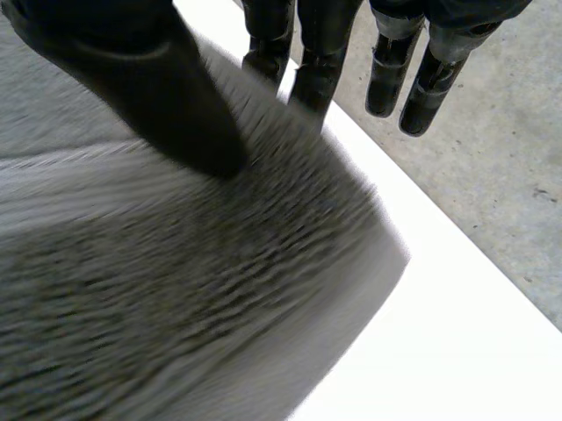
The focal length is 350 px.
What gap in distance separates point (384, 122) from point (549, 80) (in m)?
0.212

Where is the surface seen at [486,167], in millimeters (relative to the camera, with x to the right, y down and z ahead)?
(292, -57, 481)

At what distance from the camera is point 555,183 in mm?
439

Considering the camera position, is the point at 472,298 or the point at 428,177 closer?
the point at 472,298

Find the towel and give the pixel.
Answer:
(176, 290)

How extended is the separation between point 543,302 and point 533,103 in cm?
26.5

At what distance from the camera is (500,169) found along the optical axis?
47.2 cm

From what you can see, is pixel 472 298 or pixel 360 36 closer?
pixel 472 298

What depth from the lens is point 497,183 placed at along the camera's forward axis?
0.476 m

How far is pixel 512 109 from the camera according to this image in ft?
1.490

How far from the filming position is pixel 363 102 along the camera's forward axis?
0.569 metres

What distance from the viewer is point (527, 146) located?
17.72 inches

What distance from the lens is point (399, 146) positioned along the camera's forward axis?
0.545 meters

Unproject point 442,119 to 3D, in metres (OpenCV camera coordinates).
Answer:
(0.240, -0.129, 0.504)

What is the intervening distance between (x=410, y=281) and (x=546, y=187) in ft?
0.855

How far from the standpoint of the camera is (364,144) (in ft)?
1.715

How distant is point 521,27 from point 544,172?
0.188 metres
